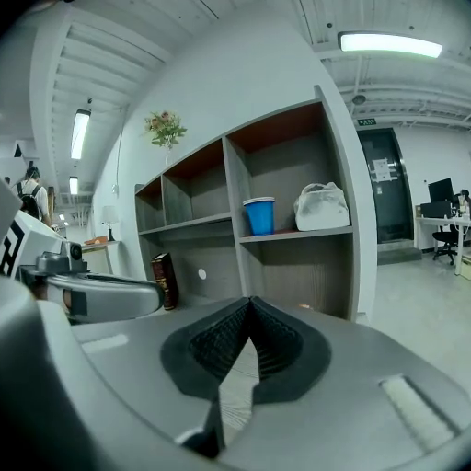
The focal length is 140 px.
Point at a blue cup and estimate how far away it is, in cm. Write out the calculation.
Location: (260, 208)
Endpoints: (258, 198), (258, 235)
Span in the image = 235 − 198 = 37 px
Actual span ≈ 8.2 cm
Distance from the camera = focal length × actual span / span in the image = 140 × 8.2 / 37 = 31.0 cm
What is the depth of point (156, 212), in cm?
70.1
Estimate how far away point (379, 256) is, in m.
2.040
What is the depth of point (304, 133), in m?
0.333
